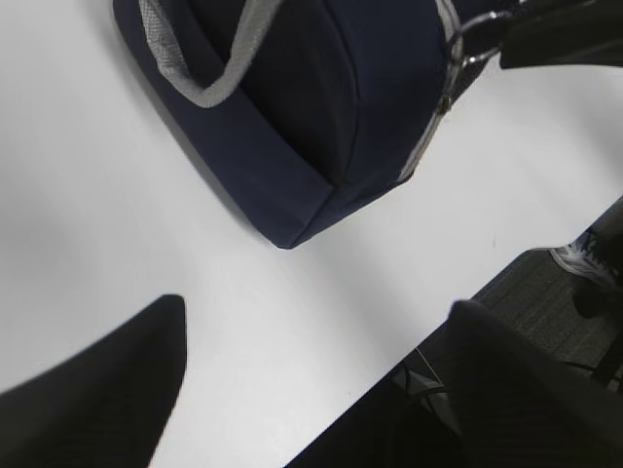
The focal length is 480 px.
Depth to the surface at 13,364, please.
0.310 metres
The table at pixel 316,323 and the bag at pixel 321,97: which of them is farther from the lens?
the table
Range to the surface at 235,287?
0.356 metres
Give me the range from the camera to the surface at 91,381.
0.076 metres
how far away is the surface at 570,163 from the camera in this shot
0.465 metres
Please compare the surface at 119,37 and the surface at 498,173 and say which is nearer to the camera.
the surface at 119,37
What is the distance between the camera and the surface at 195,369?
0.337 metres
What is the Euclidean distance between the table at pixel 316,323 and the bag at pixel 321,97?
0.203 metres
